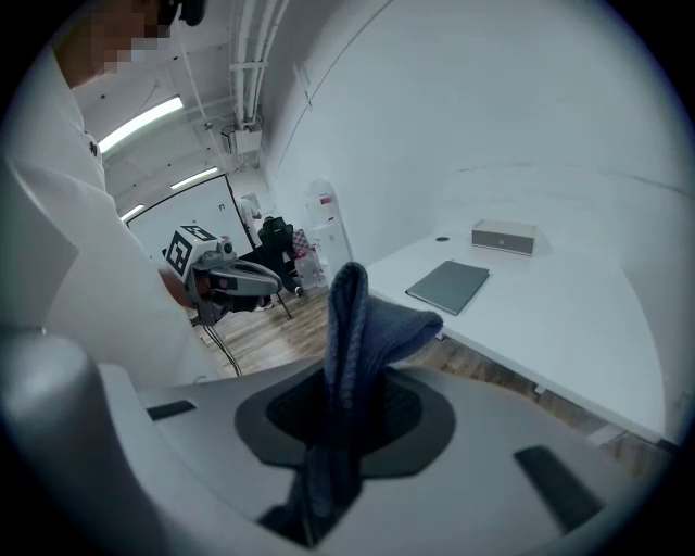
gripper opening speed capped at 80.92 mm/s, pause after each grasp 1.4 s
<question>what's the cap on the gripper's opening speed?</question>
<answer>80.92 mm/s</answer>
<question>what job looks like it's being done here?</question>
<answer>a piece of knitted-looking fabric is being picked up or handled with a gripper.</answer>
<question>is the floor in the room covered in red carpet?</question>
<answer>no, the floor has a wood-plank look, not red carpet.</answer>
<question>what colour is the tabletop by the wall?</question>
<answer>white</answer>
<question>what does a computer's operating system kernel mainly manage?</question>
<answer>hardware resources like cpu, memory and devices</answer>
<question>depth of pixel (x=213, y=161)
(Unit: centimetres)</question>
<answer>262.9 cm, roughly.</answer>
